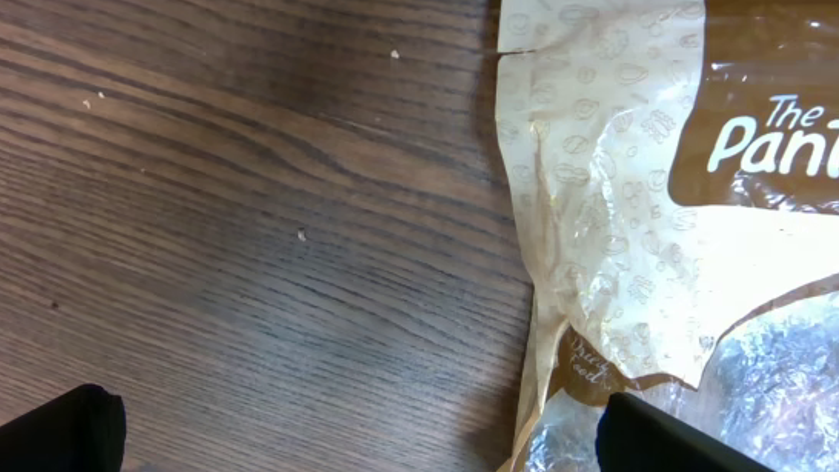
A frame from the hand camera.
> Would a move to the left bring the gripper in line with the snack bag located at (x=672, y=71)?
no
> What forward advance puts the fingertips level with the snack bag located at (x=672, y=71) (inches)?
The snack bag located at (x=672, y=71): 1.8 inches.
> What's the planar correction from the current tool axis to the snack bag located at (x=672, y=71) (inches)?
You'd move 2.8 inches to the right and 2.3 inches up.
